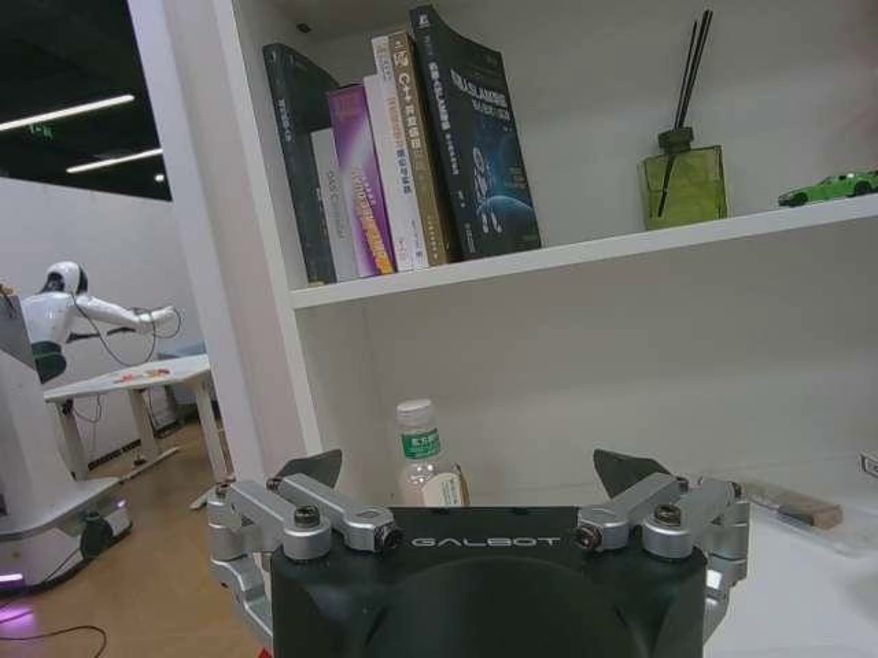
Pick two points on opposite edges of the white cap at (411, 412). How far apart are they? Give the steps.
Real size: about 4.0 cm
Edge pixels: (397, 412), (434, 412)
Size in pixels = 434 - 397 = 37 px
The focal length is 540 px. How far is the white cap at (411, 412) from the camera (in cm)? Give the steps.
Depth = focal length * real size / size in pixels = 540 * 4.0 / 37 = 58.4 cm
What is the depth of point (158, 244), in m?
5.164
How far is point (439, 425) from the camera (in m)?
0.798
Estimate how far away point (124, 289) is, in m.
4.655
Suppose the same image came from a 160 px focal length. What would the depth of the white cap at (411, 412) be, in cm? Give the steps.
Depth = focal length * real size / size in pixels = 160 * 4.0 / 37 = 17.3 cm
